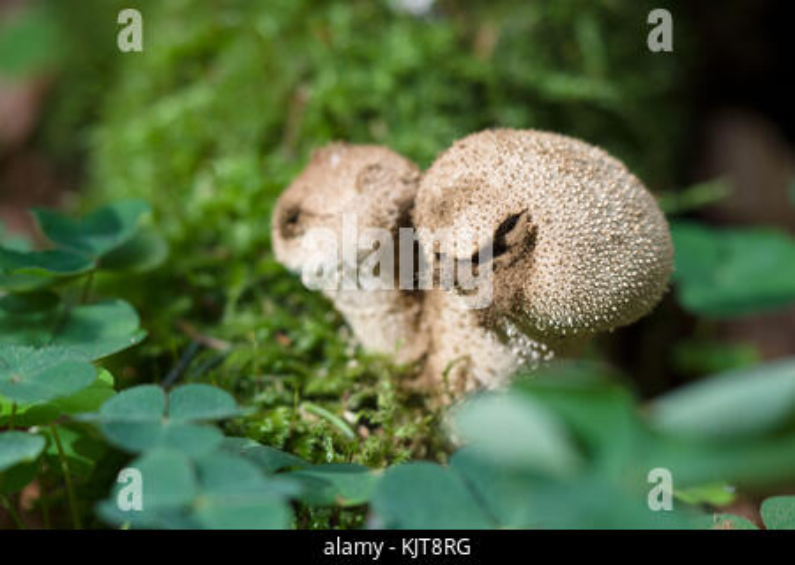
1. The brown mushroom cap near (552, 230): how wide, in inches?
~1.7 in
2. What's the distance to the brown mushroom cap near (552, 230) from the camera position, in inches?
~6.3 in
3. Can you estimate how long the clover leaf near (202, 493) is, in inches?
~0.9 in
